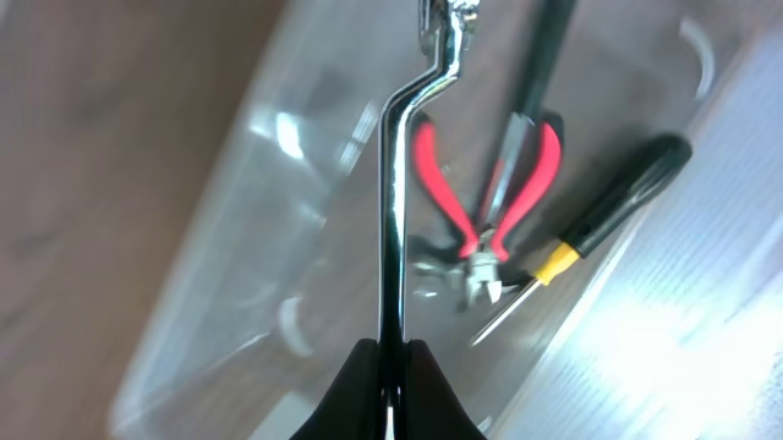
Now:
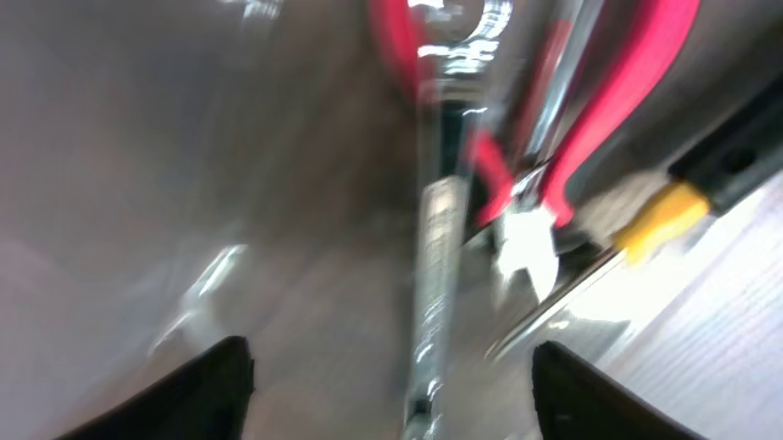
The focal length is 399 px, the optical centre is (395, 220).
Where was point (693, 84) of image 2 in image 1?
[572, 193]
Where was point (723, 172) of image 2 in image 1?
[579, 235]
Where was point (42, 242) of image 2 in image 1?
[192, 267]
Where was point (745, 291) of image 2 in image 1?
[620, 312]
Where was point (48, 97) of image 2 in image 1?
[223, 182]
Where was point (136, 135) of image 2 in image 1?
[268, 205]
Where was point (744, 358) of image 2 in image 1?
[627, 358]
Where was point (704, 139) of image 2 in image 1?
[574, 220]
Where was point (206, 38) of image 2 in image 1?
[319, 157]
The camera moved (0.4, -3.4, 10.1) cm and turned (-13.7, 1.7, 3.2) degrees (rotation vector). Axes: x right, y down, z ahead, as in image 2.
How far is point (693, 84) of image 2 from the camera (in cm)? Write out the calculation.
Same point in image 1: (572, 193)
Lens distortion: small
Without the rotation = (572, 193) rotated by (13.7, -1.7, -3.2) degrees = (562, 85)
Parallax in x = 562 - 693 = -131 px
Pixels from centre = 562 - 395 = 167 px
Depth = (focal length * move right - pixels from centre * move ahead) / parallax = (399 * 0.4 - 167 * 10.1) / (-131) = (159.6 - 1686.7) / (-131) = -1527.1 / (-131) = 11.7 cm
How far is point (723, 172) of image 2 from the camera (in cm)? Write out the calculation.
Same point in image 1: (579, 235)
Lens distortion: small
Without the rotation = (579, 235) rotated by (13.7, -1.7, -3.2) degrees = (567, 129)
Parallax in x = 567 - 723 = -156 px
Pixels from centre = 567 - 395 = 172 px
Depth = (focal length * move right - pixels from centre * move ahead) / parallax = (399 * 0.4 - 172 * 10.1) / (-156) = (159.6 - 1737.2) / (-156) = -1577.6 / (-156) = 10.1 cm
